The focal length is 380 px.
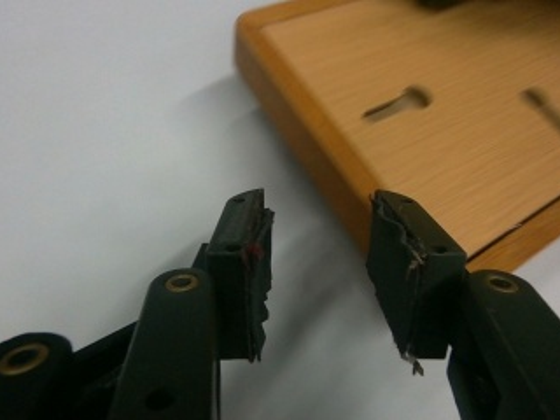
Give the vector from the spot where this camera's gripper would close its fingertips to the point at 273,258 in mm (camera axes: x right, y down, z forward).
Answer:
(-13, 10, 23)

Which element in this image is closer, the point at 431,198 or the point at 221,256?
the point at 221,256

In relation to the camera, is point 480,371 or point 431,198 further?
point 431,198

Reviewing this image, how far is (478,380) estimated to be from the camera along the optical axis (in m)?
0.066

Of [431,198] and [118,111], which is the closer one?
[431,198]

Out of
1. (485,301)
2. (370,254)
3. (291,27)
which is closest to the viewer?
(485,301)

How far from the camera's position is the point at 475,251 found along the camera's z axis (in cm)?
10.4

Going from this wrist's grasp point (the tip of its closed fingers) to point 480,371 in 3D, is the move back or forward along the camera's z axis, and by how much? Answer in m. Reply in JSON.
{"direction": "back", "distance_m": 0.048}

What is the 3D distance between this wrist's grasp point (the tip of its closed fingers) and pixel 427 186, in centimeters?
3.8

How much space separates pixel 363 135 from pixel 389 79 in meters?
0.034

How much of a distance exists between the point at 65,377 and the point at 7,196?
0.394 ft

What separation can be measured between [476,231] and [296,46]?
9.1 cm

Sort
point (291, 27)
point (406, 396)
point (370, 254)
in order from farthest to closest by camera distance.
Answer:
point (291, 27) → point (406, 396) → point (370, 254)

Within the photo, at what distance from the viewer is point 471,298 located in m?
0.067

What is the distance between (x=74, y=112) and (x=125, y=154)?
0.110 feet

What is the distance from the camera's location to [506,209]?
4.96 inches

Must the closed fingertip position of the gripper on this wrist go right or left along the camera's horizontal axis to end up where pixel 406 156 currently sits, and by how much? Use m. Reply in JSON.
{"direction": "right", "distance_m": 0.032}

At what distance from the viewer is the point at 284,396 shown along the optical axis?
0.115m

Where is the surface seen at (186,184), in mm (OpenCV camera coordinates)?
(-37, -10, 150)

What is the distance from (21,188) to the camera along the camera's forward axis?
145 millimetres

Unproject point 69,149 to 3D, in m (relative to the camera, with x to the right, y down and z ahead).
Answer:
(-0.086, -0.025, 0.155)

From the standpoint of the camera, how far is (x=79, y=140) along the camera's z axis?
0.157 meters

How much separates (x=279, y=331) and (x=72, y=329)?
0.217 ft

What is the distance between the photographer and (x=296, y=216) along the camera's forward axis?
145 millimetres

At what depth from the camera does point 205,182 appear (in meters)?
0.150

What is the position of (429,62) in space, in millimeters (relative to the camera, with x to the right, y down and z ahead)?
(61, -60, 154)

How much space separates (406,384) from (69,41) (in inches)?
8.23
